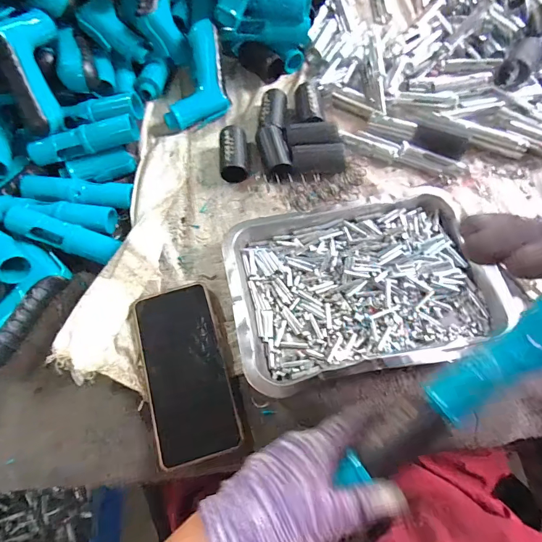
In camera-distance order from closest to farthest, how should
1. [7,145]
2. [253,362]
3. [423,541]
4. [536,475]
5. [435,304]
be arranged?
[423,541] < [253,362] < [435,304] < [7,145] < [536,475]

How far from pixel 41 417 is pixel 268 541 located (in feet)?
0.840

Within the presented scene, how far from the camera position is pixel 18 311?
36.0 cm

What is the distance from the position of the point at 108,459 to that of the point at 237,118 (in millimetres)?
419

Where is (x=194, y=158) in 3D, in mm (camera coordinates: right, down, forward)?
(-96, -140, 457)

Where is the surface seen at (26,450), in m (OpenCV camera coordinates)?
(-0.223, 0.163, 0.332)

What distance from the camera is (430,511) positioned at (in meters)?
0.242

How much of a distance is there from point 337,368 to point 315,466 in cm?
10.6

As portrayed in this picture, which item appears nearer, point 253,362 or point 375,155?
point 253,362

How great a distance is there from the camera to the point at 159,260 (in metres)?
0.400

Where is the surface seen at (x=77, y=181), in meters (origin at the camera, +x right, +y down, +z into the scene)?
(-0.223, -0.103, 0.420)

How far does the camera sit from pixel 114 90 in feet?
1.517

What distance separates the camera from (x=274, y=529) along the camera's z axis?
21.4 cm

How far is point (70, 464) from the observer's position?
1.064 ft

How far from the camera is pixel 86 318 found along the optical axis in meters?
0.344

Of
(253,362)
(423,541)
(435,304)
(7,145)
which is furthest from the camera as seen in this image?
(7,145)

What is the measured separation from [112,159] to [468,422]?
1.537ft

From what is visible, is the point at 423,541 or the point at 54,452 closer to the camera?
the point at 423,541

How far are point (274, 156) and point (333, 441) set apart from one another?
11.93 inches

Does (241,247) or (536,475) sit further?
(536,475)

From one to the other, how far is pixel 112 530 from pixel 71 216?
63.9 centimetres

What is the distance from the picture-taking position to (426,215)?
401 mm

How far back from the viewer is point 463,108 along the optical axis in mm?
454
